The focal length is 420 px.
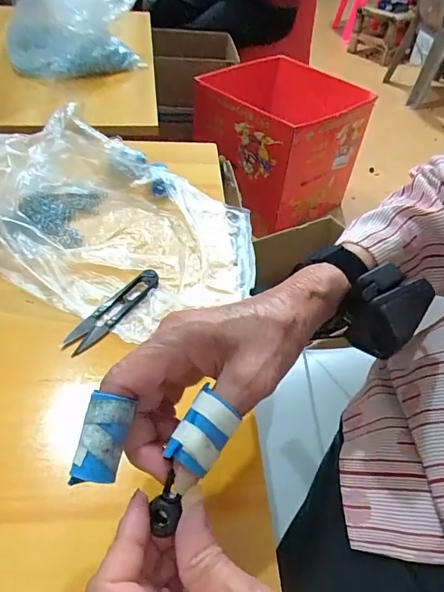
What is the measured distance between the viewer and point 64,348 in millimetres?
335

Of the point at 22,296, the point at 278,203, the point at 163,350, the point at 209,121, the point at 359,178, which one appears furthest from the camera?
the point at 359,178

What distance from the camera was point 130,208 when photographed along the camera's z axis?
458 mm

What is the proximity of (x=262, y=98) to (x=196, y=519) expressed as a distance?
4.253 feet

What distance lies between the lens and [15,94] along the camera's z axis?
0.629m

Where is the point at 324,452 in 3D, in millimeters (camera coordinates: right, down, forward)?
(98, 150, 411)

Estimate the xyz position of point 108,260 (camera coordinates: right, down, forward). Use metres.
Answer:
(-0.107, -0.034, 0.394)

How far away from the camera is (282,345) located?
22.3 centimetres

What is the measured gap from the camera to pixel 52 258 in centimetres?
36.9

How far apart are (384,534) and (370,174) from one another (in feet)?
4.818

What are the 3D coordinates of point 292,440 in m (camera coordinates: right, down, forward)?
(0.070, 0.143, 0.425)

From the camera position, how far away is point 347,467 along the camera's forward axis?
0.966 ft

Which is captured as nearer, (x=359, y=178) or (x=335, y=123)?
(x=335, y=123)

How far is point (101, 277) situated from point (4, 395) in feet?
0.415

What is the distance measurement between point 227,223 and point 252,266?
0.218 ft

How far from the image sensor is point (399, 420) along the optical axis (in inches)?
12.13

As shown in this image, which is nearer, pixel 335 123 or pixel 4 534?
pixel 4 534

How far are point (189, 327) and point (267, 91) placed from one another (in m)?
1.249

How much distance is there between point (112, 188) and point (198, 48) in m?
0.996

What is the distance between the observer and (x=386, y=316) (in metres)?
0.234

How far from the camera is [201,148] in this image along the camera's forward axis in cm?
55.6

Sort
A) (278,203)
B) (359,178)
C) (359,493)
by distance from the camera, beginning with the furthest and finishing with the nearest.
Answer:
1. (359,178)
2. (278,203)
3. (359,493)
